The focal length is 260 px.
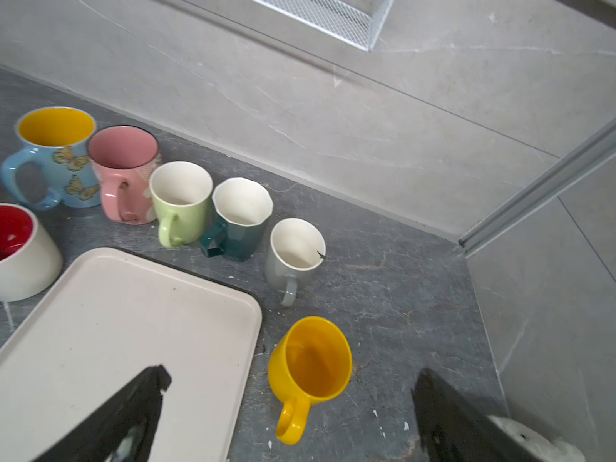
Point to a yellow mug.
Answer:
[312, 359]

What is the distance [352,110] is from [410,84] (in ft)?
0.333

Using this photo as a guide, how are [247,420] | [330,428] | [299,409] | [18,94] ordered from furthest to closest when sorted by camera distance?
[18,94], [330,428], [247,420], [299,409]

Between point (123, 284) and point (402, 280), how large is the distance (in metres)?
0.485

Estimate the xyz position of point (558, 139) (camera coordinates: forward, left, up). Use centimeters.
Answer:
(48.6, -43.9, 15.1)

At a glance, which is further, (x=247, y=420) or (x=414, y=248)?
(x=414, y=248)

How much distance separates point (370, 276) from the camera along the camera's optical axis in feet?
1.668

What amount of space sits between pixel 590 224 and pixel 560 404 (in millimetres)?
272

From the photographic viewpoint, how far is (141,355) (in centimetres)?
31.1

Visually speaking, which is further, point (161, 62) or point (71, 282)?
point (161, 62)

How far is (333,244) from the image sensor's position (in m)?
0.523

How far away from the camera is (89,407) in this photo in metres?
0.269

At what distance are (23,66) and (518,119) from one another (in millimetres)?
998

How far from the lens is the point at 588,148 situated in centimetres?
47.8

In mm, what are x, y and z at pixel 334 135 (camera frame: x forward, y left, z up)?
(534, -51, 182)

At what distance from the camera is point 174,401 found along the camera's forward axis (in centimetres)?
29.8

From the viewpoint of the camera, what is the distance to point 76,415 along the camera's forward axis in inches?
10.29

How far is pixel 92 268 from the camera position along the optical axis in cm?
34.6
